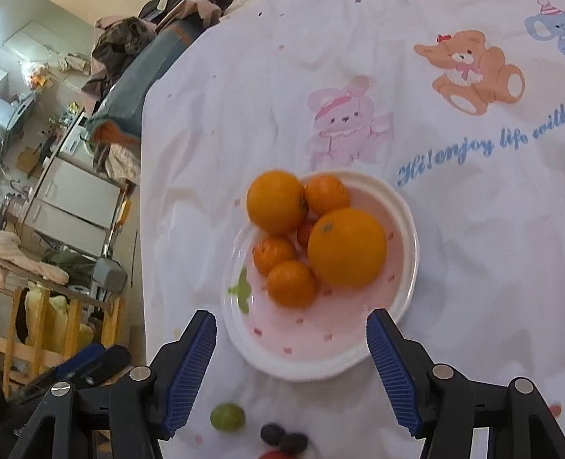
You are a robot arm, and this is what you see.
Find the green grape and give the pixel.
<228, 416>
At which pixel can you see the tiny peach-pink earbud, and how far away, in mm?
I can't spot any tiny peach-pink earbud.
